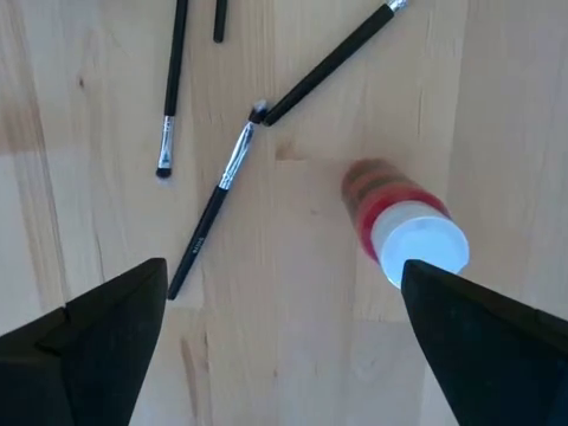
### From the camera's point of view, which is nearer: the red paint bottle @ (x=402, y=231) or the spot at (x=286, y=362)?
the red paint bottle @ (x=402, y=231)

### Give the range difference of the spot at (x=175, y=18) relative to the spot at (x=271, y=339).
-5.5 cm

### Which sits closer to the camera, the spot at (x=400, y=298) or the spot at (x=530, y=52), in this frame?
the spot at (x=530, y=52)

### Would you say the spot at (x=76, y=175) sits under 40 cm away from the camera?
yes

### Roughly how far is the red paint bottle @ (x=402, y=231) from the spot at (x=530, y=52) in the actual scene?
14.0 cm

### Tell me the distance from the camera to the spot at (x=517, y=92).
20.2 cm

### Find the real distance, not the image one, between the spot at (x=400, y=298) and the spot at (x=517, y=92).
12.7 cm

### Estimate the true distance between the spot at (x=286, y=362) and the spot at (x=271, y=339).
2.0 cm

